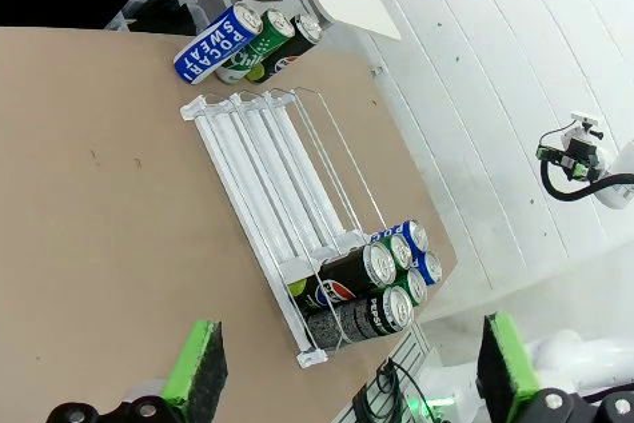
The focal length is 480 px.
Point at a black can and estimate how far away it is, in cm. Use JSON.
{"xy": [306, 26], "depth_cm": 71.1}
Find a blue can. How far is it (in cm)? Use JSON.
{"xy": [238, 24], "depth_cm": 59.9}
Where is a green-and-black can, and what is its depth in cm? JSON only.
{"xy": [276, 31], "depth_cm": 65.0}
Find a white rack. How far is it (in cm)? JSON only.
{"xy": [295, 226], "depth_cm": 70.1}
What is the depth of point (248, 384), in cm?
52.5
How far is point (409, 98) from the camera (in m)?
2.12
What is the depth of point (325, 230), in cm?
75.1
